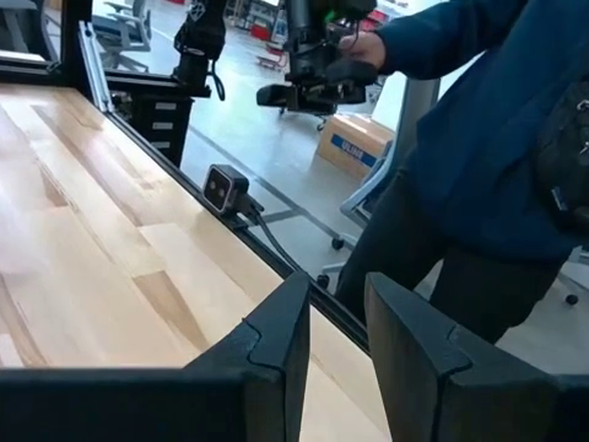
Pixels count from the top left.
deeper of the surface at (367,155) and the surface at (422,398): The surface at (367,155)
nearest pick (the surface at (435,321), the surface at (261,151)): The surface at (435,321)
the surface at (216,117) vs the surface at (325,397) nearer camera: The surface at (325,397)
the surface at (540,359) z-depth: 1.66 m
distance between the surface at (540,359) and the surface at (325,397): 1.78 m
